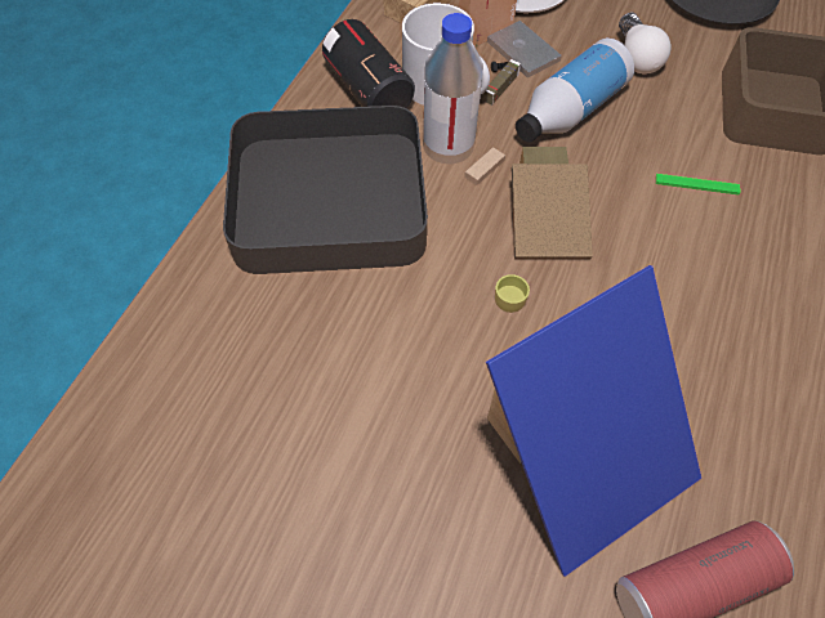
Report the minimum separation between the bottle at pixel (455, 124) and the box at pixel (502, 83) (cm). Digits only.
5.4
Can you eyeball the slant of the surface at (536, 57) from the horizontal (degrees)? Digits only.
0
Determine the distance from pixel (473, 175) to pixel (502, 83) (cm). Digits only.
14.8
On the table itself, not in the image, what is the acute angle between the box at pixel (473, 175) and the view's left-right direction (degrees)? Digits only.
48
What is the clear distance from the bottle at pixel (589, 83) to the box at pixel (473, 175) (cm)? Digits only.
2.8
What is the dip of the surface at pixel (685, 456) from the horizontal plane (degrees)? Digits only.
51
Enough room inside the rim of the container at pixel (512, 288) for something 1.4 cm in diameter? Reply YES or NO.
YES
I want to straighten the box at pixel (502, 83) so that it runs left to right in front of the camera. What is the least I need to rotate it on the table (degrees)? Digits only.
56
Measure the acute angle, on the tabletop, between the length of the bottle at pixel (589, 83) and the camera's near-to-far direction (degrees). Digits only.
45
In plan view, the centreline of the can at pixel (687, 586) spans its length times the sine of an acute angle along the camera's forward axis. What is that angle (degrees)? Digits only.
21
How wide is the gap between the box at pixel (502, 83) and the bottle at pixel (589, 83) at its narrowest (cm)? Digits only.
4.6
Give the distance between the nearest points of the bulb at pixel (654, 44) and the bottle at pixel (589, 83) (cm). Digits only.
2.5
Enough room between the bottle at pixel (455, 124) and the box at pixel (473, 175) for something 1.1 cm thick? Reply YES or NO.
YES
